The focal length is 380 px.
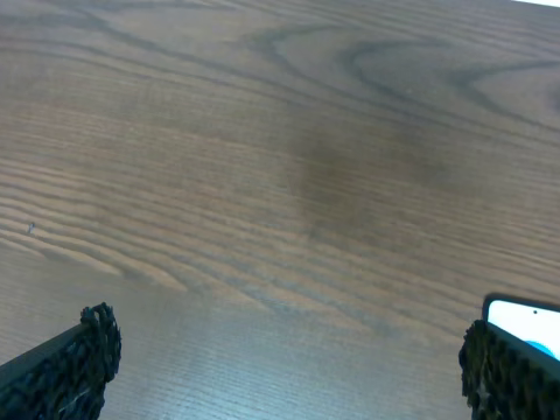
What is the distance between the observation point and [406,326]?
308 mm

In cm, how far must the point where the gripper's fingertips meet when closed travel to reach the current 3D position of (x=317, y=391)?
23.5

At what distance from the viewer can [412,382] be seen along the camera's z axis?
0.297 m

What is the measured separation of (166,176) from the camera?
355 mm

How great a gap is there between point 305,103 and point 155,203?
16.9 centimetres

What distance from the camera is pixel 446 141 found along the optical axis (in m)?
0.344

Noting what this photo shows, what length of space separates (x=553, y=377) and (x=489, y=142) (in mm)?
324

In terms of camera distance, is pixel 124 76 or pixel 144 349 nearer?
pixel 144 349

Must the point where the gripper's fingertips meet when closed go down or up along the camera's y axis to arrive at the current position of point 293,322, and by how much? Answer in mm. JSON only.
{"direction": "down", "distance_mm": 60}

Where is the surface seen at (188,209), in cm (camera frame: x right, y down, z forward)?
(-8.3, 0.0, 34.5)

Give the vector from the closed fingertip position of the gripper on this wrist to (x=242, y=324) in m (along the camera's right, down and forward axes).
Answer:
(-0.033, 0.062, 0.222)

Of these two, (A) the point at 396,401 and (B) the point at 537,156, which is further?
(B) the point at 537,156

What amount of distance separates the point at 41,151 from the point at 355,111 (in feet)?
1.001

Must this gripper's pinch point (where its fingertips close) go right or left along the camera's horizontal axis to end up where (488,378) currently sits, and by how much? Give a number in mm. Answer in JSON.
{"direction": "right", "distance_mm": 47}

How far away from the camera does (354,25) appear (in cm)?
38.2

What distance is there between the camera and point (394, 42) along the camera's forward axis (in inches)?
14.70

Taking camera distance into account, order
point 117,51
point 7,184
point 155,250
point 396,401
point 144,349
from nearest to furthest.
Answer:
point 396,401, point 144,349, point 155,250, point 7,184, point 117,51

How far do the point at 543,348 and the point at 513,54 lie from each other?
0.891 feet

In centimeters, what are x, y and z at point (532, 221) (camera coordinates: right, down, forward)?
(22.0, 1.0, 32.2)

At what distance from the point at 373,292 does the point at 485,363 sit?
23.3 centimetres

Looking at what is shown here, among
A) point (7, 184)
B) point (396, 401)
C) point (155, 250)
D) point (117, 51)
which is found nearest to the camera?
point (396, 401)

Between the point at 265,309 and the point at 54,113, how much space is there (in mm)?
285

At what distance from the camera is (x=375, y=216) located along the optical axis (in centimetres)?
33.2

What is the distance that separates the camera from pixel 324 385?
0.987ft

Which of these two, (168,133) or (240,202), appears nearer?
(240,202)

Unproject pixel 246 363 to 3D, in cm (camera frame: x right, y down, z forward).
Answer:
(-2.7, 12.5, 30.9)

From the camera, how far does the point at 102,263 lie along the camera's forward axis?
0.338m
